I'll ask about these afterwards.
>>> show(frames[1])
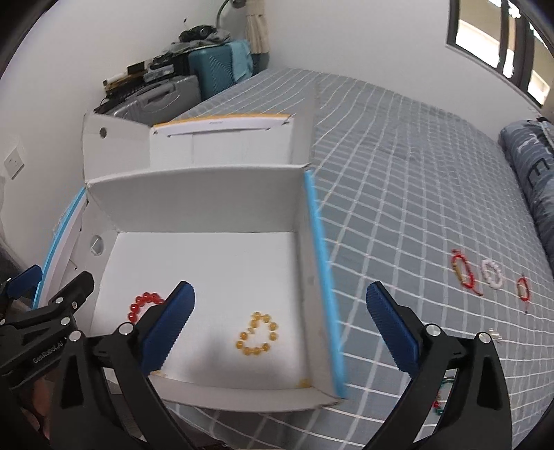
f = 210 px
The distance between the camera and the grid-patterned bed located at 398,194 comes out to 41.5 cm.
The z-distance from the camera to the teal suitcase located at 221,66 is 79.1 cm.
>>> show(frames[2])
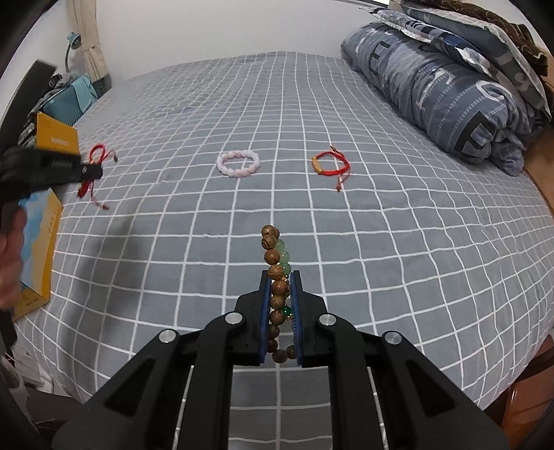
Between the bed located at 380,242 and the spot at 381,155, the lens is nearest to the bed located at 380,242.
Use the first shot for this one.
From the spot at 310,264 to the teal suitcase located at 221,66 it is 105.1 cm.
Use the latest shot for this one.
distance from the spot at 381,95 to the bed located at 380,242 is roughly 72.0 cm
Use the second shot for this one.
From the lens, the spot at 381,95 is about 65.1 cm away.
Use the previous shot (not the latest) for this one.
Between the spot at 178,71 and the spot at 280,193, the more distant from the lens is the spot at 178,71.
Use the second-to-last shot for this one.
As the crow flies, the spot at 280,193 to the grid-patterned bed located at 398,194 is 29.7 cm.
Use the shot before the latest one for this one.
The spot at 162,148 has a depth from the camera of 42.6 cm.
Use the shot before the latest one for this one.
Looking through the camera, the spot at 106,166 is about 26.9 cm away.
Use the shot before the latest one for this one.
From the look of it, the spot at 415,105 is 77.4 cm from the camera.
